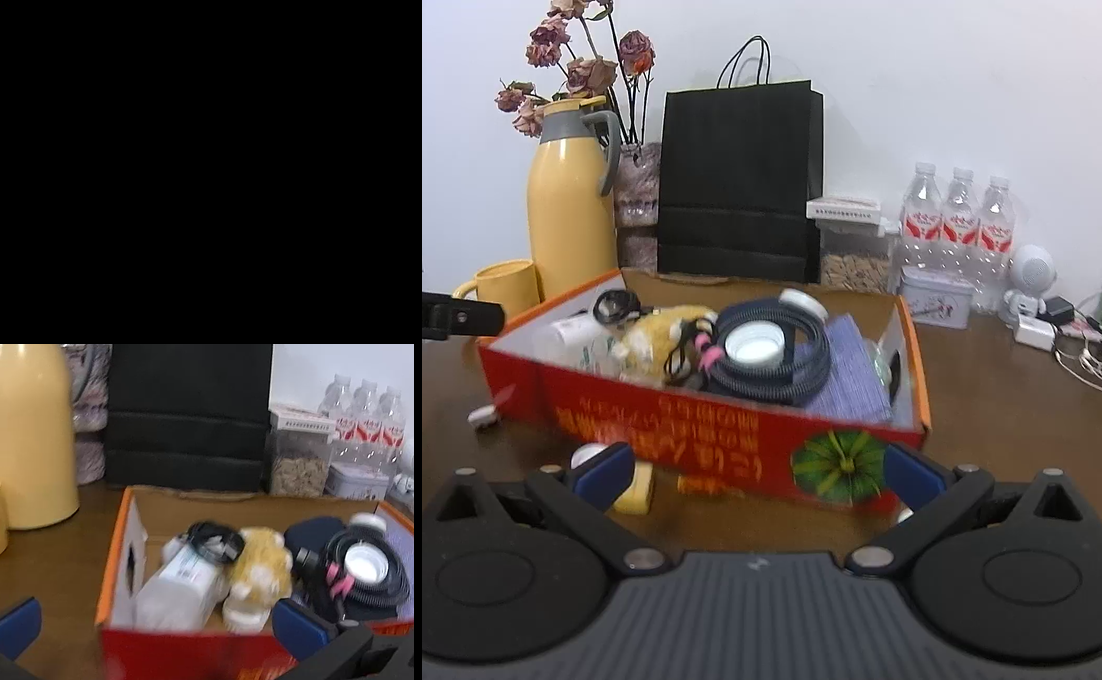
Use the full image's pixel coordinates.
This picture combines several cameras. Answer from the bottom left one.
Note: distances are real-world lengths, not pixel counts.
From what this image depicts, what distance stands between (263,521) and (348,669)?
348 millimetres

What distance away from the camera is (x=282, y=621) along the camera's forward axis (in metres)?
0.13

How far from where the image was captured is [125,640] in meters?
0.19

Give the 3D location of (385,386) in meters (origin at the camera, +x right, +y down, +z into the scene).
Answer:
(0.380, -0.258, 0.642)

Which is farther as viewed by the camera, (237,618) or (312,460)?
(312,460)

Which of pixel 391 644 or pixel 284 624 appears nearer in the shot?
pixel 391 644

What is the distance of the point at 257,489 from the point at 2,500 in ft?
1.27

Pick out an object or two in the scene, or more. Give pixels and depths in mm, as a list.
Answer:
- jar (298, 453): 572 mm
- white lid (368, 564): 288 mm
- yellow thermos (23, 420): 368 mm
- yellow plush toy (260, 578): 281 mm
- white bottle (181, 587): 243 mm

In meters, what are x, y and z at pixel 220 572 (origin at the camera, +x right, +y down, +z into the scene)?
(0.011, 0.049, 0.284)

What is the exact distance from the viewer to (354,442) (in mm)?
635

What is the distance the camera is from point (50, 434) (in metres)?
0.40

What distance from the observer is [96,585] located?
33.3cm

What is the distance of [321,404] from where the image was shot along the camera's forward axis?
0.65 m

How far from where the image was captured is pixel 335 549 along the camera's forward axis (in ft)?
1.00

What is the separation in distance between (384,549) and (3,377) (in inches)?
17.63

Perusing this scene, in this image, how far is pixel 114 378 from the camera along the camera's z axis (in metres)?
0.51

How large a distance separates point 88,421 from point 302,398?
40.0 centimetres
